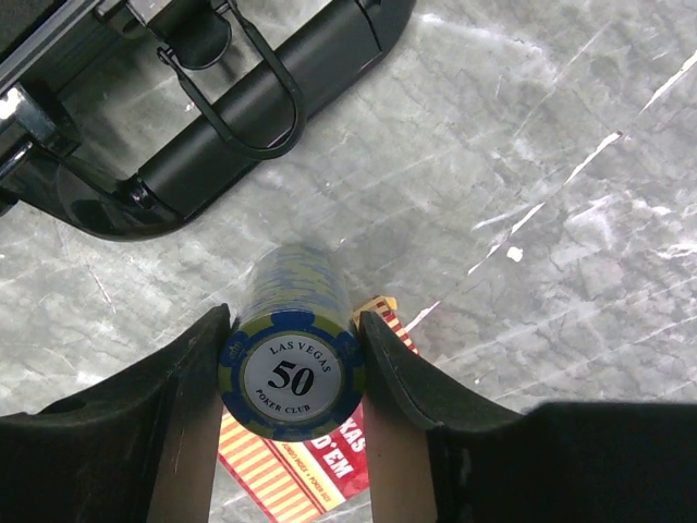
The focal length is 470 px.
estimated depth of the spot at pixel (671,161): 20.4 centimeters.
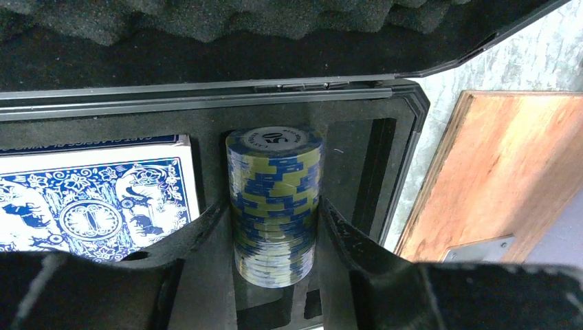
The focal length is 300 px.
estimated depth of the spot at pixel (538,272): 3.3 centimeters.
